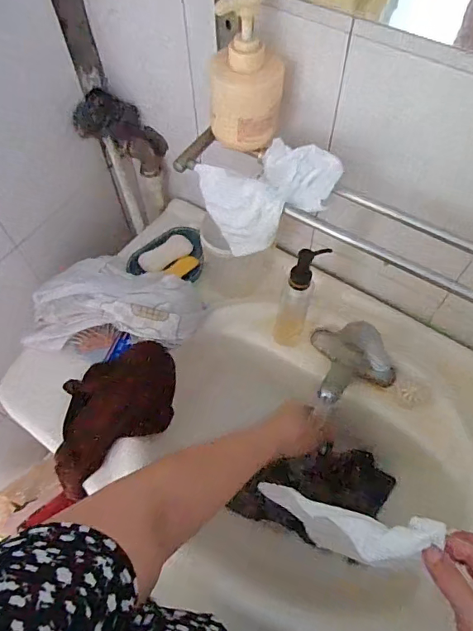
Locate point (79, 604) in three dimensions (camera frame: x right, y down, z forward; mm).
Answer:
(-88, 163, 260)

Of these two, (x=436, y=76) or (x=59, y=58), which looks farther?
(x=59, y=58)

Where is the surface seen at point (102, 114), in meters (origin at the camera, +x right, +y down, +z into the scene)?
(-0.192, -0.289, 0.666)

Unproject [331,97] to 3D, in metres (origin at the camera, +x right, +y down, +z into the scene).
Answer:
(0.100, -0.230, 0.489)

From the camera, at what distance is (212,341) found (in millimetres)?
652

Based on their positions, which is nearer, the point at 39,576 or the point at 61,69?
the point at 39,576

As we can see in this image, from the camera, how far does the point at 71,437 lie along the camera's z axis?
1.915 feet

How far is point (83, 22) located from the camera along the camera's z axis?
1.967 feet

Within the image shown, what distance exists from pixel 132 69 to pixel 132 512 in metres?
0.579

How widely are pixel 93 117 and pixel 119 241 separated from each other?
22.2 cm

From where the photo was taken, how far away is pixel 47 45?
56.7 centimetres

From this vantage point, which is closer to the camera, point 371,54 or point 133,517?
point 133,517

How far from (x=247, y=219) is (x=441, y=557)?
367 millimetres

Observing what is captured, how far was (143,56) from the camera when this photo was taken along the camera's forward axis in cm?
64.3

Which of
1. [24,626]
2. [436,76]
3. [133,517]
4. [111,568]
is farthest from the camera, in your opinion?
[436,76]

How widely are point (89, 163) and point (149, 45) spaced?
18.7 centimetres

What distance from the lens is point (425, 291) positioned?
2.079 ft

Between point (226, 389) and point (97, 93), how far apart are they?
1.483 feet

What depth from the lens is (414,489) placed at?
0.635 metres

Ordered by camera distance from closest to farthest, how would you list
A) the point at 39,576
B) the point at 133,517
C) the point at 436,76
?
the point at 39,576 → the point at 133,517 → the point at 436,76

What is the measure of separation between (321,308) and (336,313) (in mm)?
24

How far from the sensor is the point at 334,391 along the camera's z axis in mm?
586

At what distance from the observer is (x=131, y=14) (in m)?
0.604
